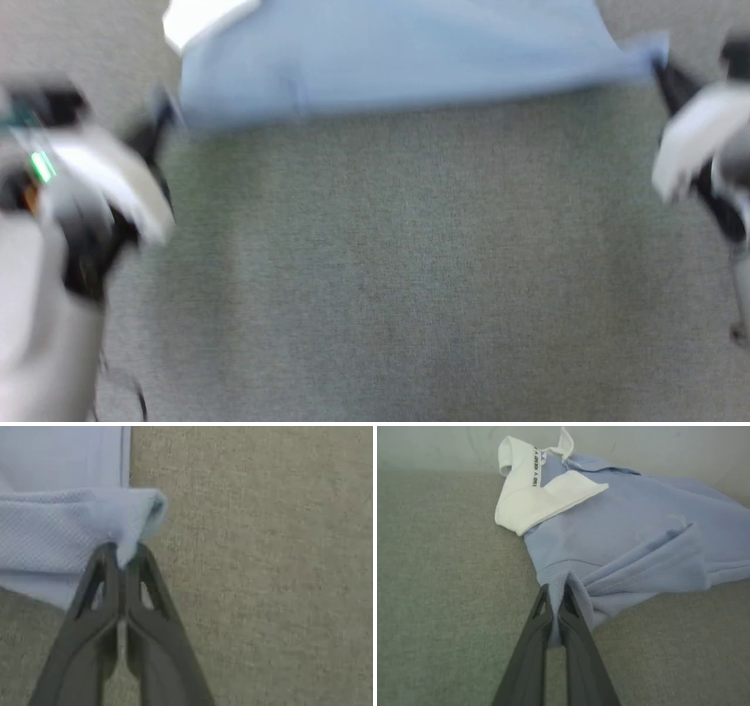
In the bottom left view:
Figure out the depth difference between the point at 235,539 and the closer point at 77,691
roughly 14.8 cm

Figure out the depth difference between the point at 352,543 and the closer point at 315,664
roughly 3.8 cm

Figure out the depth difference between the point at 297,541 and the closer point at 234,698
roughly 4.5 cm

